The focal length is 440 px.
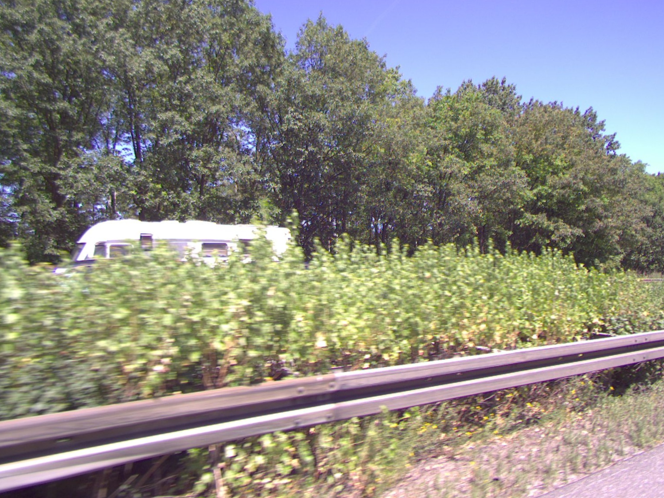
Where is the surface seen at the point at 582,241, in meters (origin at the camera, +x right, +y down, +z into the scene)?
(27.57, -0.84, 48.45)

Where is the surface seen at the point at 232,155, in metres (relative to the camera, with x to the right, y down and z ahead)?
(-5.99, -5.37, 26.13)

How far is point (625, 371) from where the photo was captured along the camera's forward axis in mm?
5176

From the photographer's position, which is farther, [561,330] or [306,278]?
[561,330]

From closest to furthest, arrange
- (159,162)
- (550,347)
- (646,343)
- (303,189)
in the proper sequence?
1. (550,347)
2. (646,343)
3. (159,162)
4. (303,189)

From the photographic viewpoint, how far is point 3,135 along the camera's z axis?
69.8 ft

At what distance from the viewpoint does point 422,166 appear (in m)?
40.0

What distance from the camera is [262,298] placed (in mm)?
2585

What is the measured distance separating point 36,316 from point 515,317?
12.0ft

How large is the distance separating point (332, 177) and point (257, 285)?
1288 inches

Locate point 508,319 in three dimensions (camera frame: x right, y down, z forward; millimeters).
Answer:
(1718, 657, 4272)

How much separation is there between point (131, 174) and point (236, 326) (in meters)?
24.7

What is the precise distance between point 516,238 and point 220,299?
202ft

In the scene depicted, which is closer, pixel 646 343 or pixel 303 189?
pixel 646 343

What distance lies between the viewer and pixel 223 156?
26.6 metres

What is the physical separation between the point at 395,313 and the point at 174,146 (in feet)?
83.6

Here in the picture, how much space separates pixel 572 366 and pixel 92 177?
81.4ft

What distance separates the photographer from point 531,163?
50.3 m

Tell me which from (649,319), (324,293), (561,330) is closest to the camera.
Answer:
(324,293)

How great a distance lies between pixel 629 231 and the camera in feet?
154

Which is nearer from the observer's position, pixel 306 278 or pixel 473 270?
pixel 306 278

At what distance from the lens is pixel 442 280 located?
11.6 feet

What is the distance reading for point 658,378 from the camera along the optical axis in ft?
17.1
